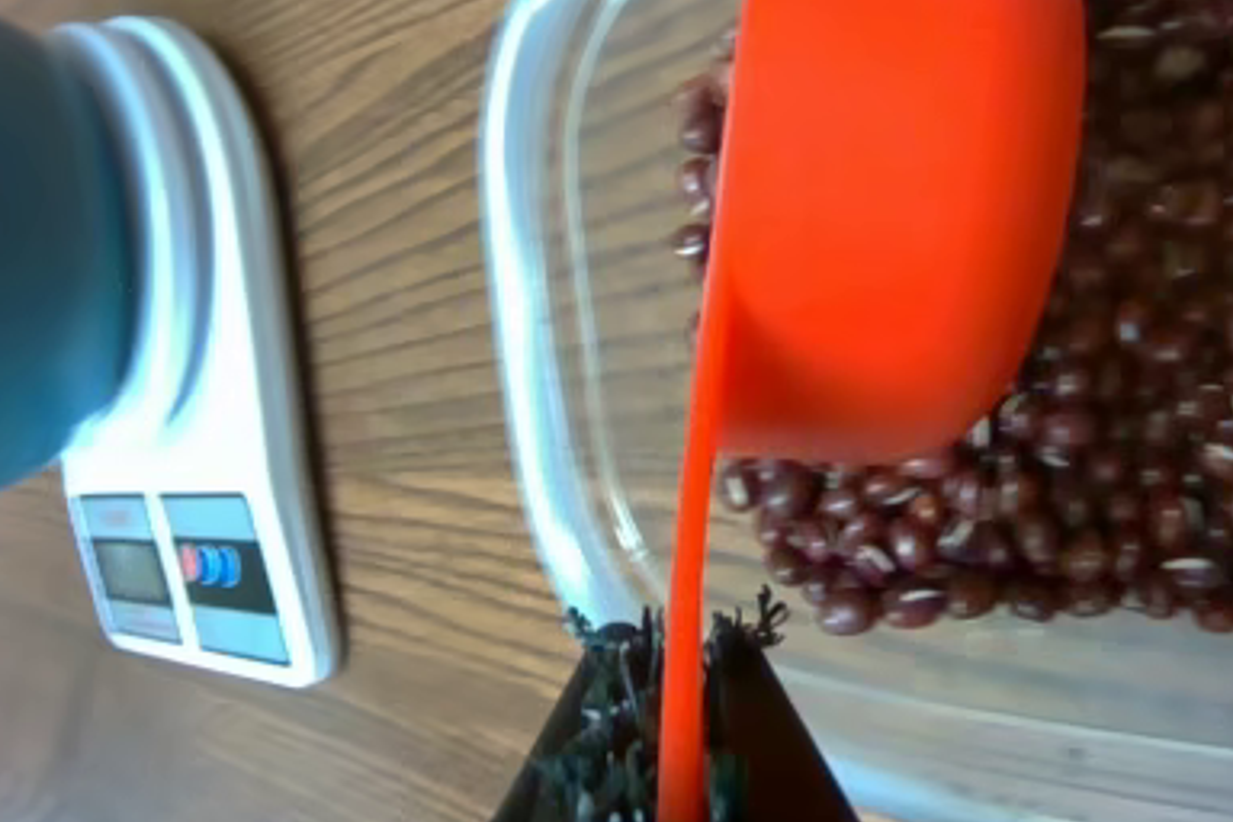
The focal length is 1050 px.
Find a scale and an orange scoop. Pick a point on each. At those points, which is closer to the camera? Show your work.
Scale: pixel (184, 467), depth ≈ 33.0 cm
Orange scoop: pixel (907, 81), depth ≈ 9.6 cm
Depths: 9.6 < 33.0
Answer: orange scoop
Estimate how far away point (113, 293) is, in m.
0.296
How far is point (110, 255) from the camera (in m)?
0.293
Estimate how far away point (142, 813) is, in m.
0.429
